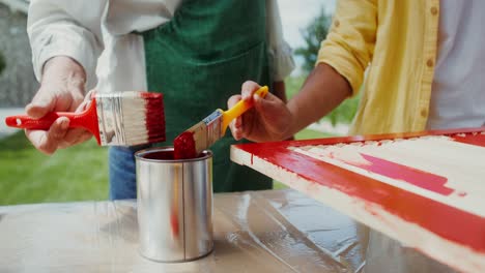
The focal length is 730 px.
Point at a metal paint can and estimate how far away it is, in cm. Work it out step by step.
Position in the image: (174, 205)
Edges: (169, 147), (178, 261)
Apparent span = sqrt((178 - 169)**2 + (261 - 147)**2) = 114 px
True span ~ 13.5 cm
Depth = focal length * true span / apparent span = 730 * 13.5 / 114 = 86.4 cm
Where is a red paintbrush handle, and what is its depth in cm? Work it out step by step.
Position in the image: (51, 118)
Edges: (5, 122), (96, 119)
Apparent span = sqrt((96 - 5)**2 + (122 - 119)**2) = 91 px
True span ~ 11.6 cm
Depth = focal length * true span / apparent span = 730 * 11.6 / 91 = 93.1 cm
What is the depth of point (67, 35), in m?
1.110
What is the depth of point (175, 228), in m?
0.856
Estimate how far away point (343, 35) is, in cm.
124.2
